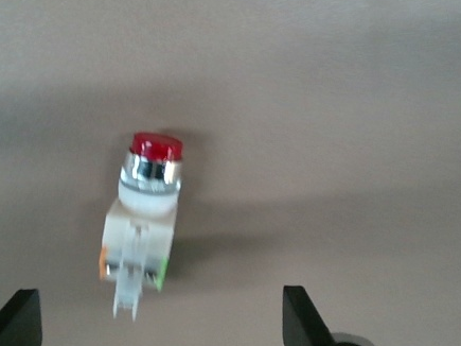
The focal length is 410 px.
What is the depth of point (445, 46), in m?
0.19
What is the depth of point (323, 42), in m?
0.19
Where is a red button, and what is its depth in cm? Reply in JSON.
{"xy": [155, 146], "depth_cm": 18.2}
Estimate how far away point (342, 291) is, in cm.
21.9
